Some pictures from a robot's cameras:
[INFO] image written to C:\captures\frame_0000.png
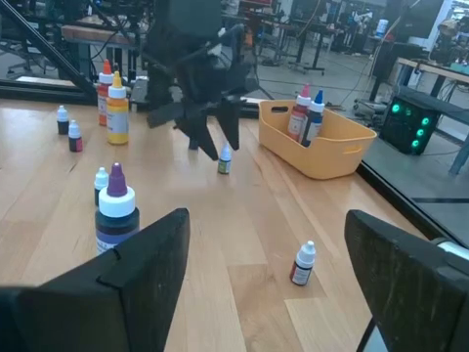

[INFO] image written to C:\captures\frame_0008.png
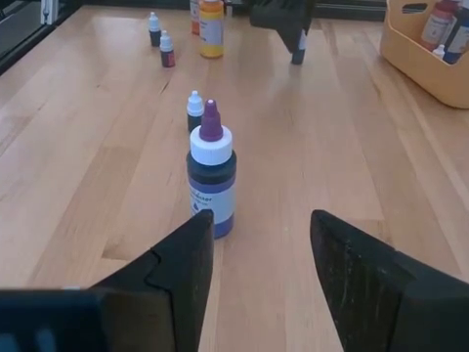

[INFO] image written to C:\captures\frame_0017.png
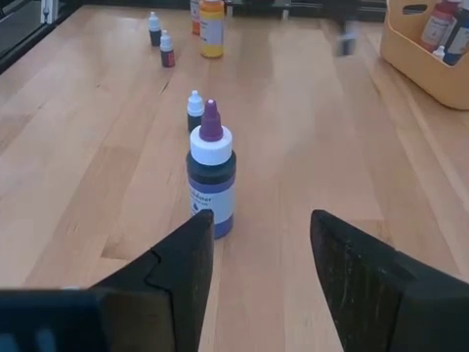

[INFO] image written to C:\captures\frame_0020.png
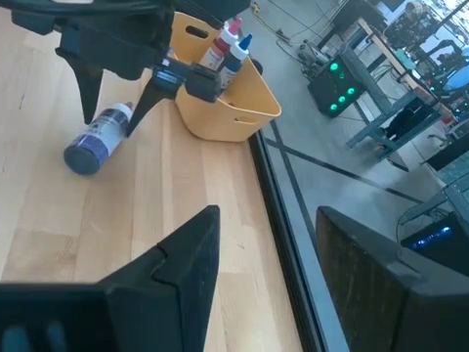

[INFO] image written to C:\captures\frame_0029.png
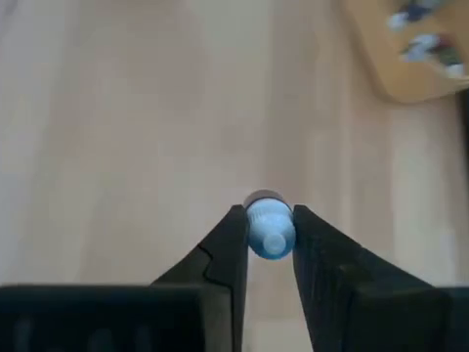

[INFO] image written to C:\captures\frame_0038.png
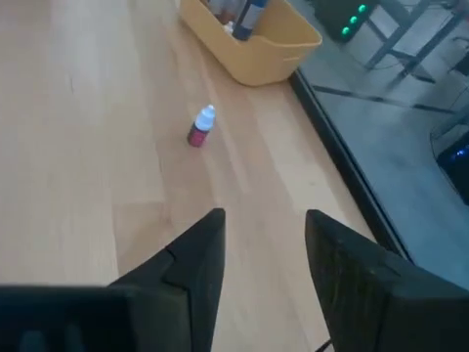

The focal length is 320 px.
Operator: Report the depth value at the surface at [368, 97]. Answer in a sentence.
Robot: The camera is 2817 mm from the surface at [368, 97].
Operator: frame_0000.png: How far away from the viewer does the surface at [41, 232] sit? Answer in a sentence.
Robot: It's about 325 mm away.
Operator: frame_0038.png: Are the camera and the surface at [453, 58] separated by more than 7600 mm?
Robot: no
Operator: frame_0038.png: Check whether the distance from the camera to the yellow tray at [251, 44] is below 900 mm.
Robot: yes
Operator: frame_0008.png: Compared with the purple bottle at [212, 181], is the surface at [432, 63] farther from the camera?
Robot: yes
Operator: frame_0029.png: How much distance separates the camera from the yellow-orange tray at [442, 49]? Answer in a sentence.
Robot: It's about 379 mm away.
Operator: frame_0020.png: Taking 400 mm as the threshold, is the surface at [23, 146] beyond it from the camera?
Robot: no
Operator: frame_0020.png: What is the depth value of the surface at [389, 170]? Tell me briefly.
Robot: 3330 mm or so.
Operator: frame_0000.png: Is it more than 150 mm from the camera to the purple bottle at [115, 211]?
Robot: yes
